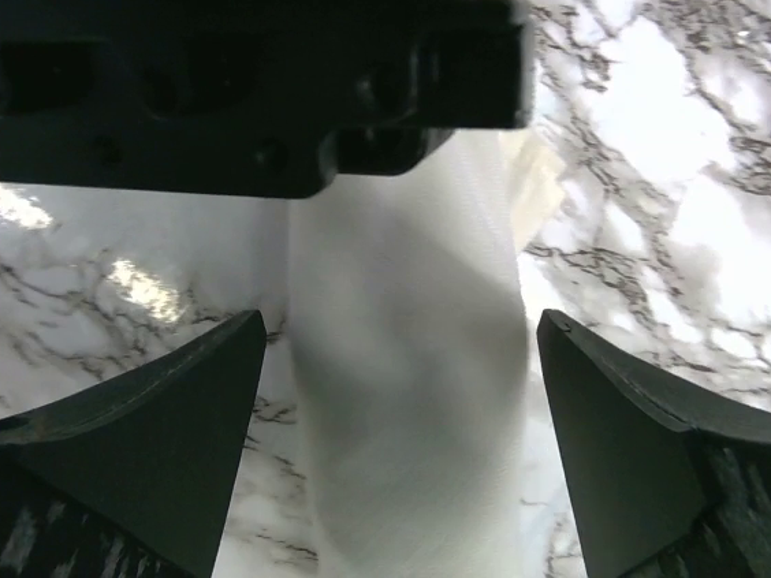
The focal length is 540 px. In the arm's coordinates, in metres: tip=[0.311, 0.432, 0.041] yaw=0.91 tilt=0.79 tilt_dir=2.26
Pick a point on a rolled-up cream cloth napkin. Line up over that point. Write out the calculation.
Rolled-up cream cloth napkin: at (409, 325)
Going straight down, the gripper lands at: (393, 317)
Gap right in the image: about 0.005 m
Gap up in the image: about -0.003 m
Image right, in the arm's axes = (cos(yaw), sin(yaw)) = (cos(0.91), sin(0.91)) = (0.614, 0.790)
Image up, in the arm's axes = (-sin(yaw), cos(yaw)) = (-0.790, 0.614)
Move = gap right * image right + gap up * image up = 0.005 * (0.614, 0.790) + (-0.003) * (-0.790, 0.614) = (0.005, 0.002) m
Target = tip + move = (0.311, 0.432) + (0.005, 0.002) = (0.316, 0.434) m
Distance to move = sqrt(0.005^2 + 0.002^2) = 0.005 m
Already lined up (within 0.02 m)? 0.005 < 0.02, so yes
